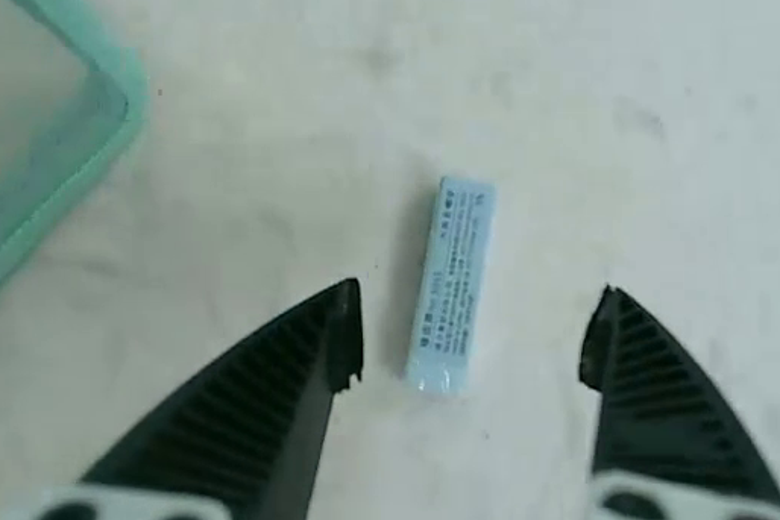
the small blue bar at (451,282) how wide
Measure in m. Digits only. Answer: 0.015
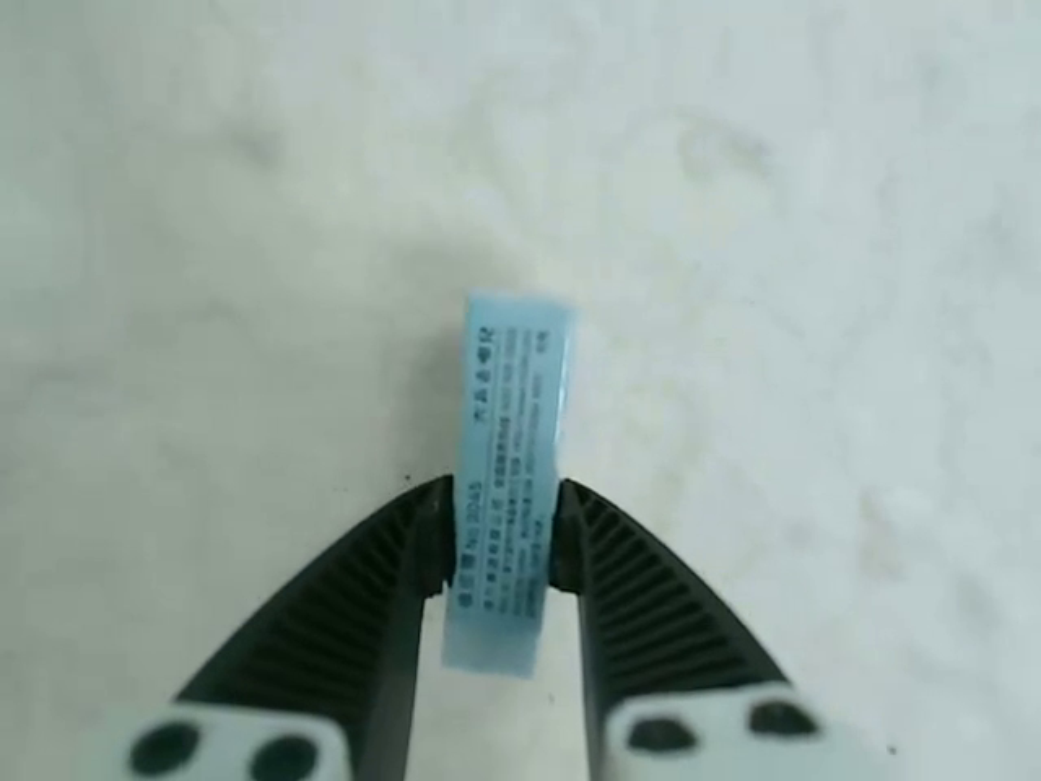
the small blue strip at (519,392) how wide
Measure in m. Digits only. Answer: 0.017
